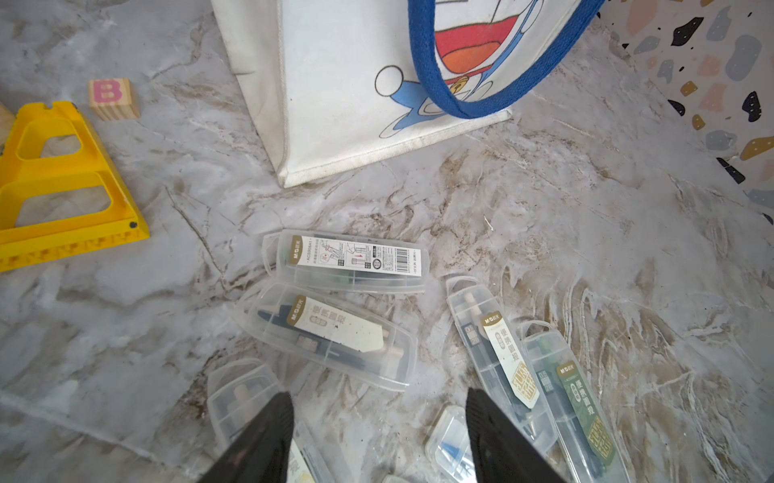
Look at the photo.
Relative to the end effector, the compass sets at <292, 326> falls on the left.
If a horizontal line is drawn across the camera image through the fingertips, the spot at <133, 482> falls below it.
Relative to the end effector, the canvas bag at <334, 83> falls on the left.
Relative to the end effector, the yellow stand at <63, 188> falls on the left.
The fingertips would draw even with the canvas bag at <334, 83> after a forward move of 16.7 cm.
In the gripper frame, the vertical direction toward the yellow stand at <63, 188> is up.
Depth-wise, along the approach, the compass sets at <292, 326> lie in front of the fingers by 10.1 cm.
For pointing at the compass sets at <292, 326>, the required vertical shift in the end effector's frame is down.
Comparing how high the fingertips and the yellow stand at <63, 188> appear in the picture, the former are lower.
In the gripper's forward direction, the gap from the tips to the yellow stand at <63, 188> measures 14.6 cm.
